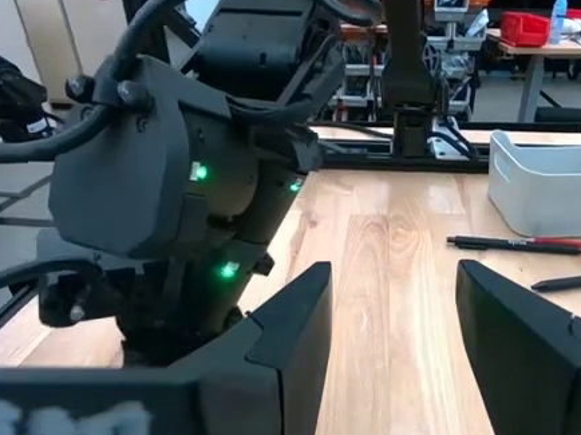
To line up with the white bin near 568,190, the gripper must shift right.
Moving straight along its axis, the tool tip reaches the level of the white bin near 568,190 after 0.324 m.
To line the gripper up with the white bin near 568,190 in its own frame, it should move 0.211 m to the right and 0.086 m down.
